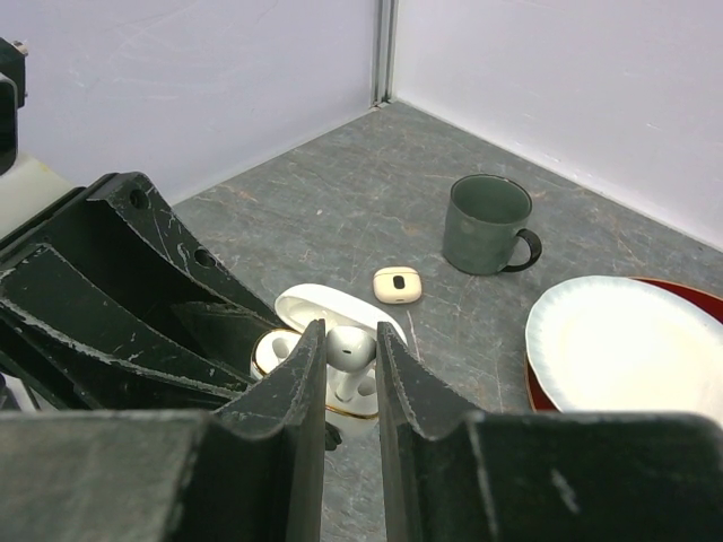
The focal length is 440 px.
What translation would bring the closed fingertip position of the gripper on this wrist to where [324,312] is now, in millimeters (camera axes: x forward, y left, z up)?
(17, 11, 6)

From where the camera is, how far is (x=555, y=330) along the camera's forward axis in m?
0.43

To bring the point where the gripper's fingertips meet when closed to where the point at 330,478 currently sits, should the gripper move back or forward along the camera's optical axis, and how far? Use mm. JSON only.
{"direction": "forward", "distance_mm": 218}

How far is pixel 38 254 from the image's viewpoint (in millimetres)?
133

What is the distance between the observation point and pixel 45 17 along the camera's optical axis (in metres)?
0.47

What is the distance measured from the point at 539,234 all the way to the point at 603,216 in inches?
4.33

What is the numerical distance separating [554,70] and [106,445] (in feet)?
2.42

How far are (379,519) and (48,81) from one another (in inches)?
22.52

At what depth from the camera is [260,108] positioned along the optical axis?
2.349ft

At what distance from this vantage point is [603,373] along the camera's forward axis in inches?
16.46

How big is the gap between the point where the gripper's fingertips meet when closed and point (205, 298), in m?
0.07

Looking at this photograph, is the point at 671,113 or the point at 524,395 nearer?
the point at 524,395

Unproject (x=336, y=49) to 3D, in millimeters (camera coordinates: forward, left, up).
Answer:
(758, 40, 385)

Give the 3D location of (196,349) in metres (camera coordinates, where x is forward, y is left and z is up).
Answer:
(0.199, 0.074, -0.035)

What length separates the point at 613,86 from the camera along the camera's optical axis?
589 mm

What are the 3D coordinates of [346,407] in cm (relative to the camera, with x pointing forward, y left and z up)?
(16.0, 0.5, -4.9)

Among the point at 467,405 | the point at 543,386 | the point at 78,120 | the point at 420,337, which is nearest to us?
the point at 467,405

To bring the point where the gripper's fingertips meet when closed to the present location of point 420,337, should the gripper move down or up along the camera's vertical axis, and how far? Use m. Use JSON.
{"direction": "down", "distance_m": 0.048}

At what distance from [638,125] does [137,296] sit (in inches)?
25.93

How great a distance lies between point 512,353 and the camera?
1.491ft

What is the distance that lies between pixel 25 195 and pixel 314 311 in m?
0.11

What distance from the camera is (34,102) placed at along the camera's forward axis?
0.50 m

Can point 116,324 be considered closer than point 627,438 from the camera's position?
No

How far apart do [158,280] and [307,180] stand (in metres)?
0.50

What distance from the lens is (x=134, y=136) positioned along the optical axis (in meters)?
0.59

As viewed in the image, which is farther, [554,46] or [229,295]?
[554,46]

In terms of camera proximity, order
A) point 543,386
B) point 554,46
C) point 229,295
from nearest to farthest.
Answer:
point 229,295
point 543,386
point 554,46
